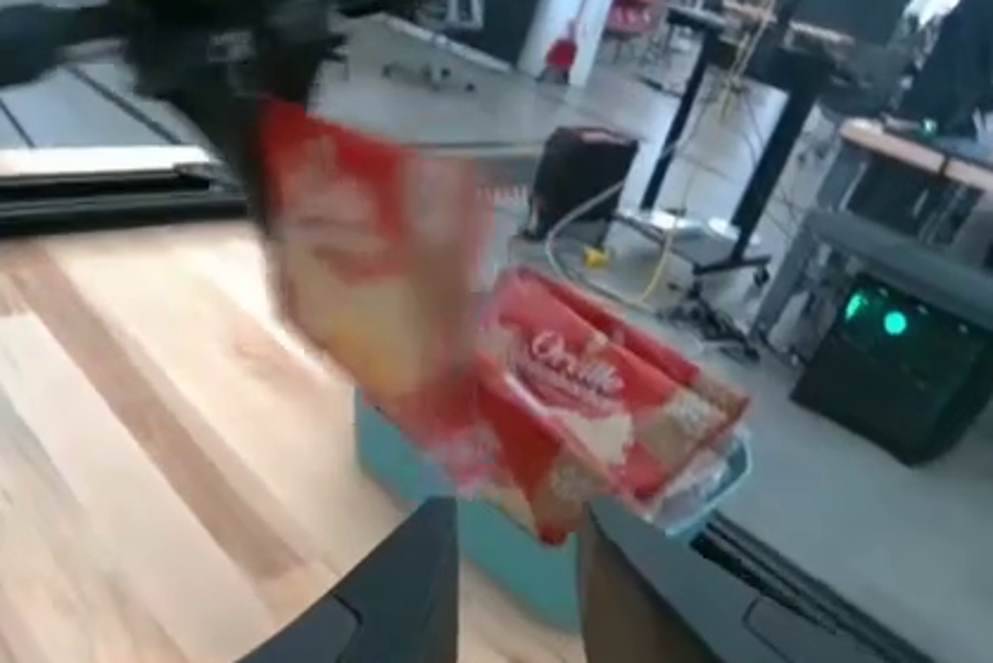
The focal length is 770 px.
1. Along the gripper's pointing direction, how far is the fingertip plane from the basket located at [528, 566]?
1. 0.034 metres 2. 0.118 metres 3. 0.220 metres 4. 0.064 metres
3.
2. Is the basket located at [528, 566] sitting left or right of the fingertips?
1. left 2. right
2.
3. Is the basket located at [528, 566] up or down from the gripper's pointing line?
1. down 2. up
1.
